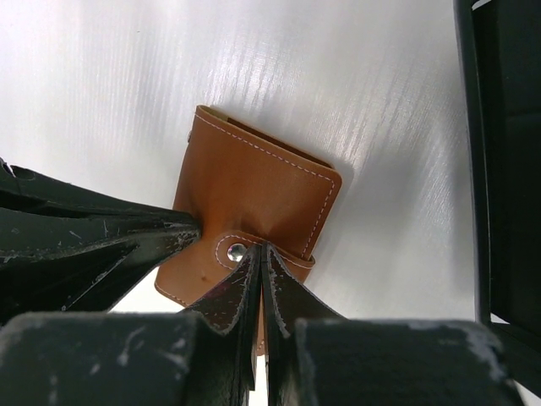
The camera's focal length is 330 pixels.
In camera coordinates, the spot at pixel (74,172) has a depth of 22.5 cm.
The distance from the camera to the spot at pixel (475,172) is 9.6 cm.
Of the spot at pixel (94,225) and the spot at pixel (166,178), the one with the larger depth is the spot at pixel (166,178).
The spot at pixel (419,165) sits 13.0 cm from the camera.
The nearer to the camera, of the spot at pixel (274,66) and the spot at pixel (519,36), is the spot at pixel (519,36).
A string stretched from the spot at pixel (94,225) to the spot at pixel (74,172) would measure 13.0 cm.
